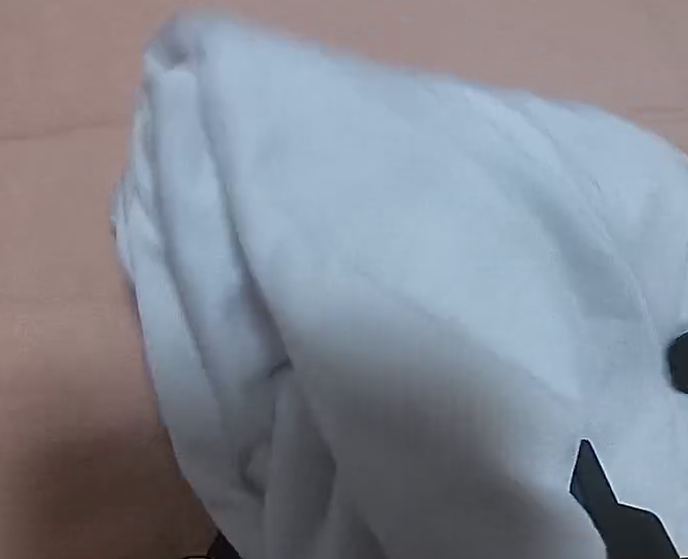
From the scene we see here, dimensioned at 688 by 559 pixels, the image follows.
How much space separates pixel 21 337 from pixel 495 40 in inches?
8.54

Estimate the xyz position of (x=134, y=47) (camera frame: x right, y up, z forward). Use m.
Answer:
(-0.071, 0.075, 0.188)

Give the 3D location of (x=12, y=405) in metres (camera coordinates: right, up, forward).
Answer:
(-0.088, -0.032, 0.146)

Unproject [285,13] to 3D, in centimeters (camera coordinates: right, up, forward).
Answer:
(-2.4, 9.6, 21.4)

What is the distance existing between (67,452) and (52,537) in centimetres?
2.3

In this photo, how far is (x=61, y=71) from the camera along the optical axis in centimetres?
17.6

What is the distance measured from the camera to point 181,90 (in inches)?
5.11

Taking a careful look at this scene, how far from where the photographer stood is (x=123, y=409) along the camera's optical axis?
0.513ft

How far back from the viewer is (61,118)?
0.172 m

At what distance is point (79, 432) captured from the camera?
15.0 centimetres

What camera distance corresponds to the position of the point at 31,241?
15.9 centimetres

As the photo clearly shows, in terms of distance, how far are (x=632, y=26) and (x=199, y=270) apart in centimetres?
29.6

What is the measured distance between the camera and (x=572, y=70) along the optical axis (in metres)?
0.268

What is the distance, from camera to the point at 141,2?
0.634 ft

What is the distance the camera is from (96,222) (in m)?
0.168
